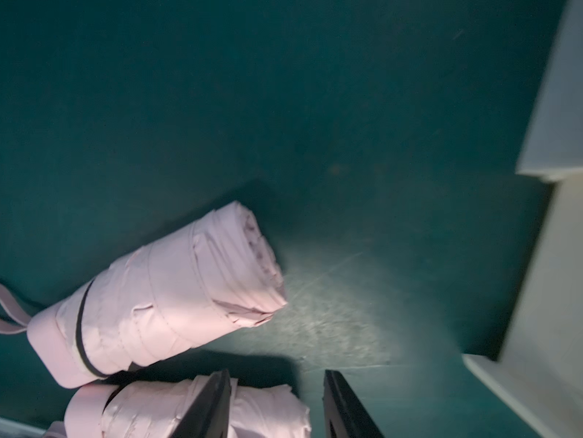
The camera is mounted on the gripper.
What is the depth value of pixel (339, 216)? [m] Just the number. 0.17
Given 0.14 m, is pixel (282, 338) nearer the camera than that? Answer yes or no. no
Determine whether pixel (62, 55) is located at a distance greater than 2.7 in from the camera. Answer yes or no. yes
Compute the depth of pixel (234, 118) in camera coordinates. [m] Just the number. 0.15
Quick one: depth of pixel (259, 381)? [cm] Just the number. 18
